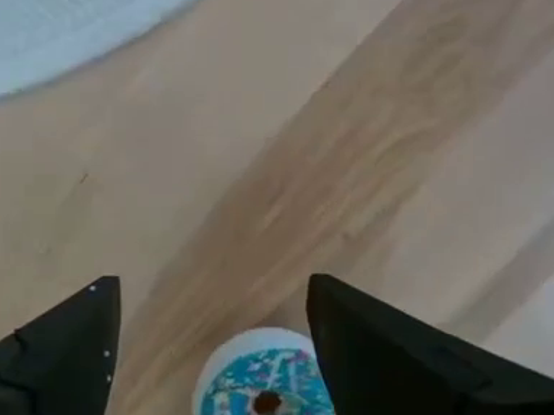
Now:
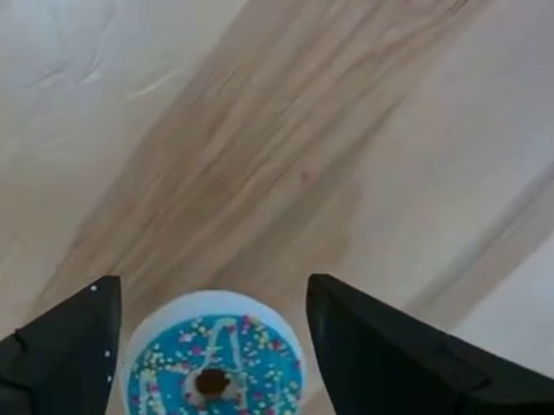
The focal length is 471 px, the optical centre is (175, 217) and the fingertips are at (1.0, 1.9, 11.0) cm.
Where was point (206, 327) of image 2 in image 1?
[269, 358]
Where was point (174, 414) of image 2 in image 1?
out of view
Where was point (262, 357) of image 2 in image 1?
[312, 383]
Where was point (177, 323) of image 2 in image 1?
[245, 354]
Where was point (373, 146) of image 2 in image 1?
[402, 213]
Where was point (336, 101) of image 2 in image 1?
[373, 177]
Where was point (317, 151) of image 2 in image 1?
[355, 216]
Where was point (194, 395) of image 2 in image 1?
[252, 413]
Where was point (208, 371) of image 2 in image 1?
[264, 393]
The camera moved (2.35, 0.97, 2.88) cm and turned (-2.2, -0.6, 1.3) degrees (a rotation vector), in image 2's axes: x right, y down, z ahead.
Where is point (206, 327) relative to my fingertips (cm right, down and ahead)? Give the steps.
Same point in image 1: (269, 358)
Lens distortion: small
Corrected for the turn = (269, 358) rotated by (2.2, 0.6, -1.3) degrees = (276, 337)
Shift in x = 276 - 206 = 70 px
Pixels from centre = 276 - 175 = 101 px
Depth = (focal length * move right - pixels from centre * move ahead) / shift = (471 * 2.35 - 101 * 2.88) / 70 = (1106.85 - 290.88) / 70 = 815.97 / 70 = 11.7 cm
Right of the camera = (x - centre x) * depth / focal length = (206 - 175) * 11.7 / 471 = 0.8 cm
Down from the camera = (y - centre y) * depth / focal length = (327 - 217) * 11.7 / 471 = 2.7 cm
Offset = (right, down, depth) - fingertips = (0.8, 2.7, 11.7) - (1.0, 1.9, 11.0) = (-0.2, 0.8, 0.7) cm
Between the fingers? maybe
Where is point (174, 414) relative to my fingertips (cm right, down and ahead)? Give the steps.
Same point in image 1: out of view, so can't triangulate
Depth by eye ≈ 12.0 cm
Right of the camera = (x - centre x) * depth / focal length = (174 - 175) * 12.0 / 471 = 0.0 cm
Down from the camera = (y - centre y) * depth / focal length = (414 - 217) * 12.0 / 471 = 5.0 cm
Offset = (right, down, depth) - fingertips = (0.0, 5.0, 12.0) - (1.0, 1.9, 11.0) = (-1.0, 3.1, 1.0) cm
Between the fingers? no
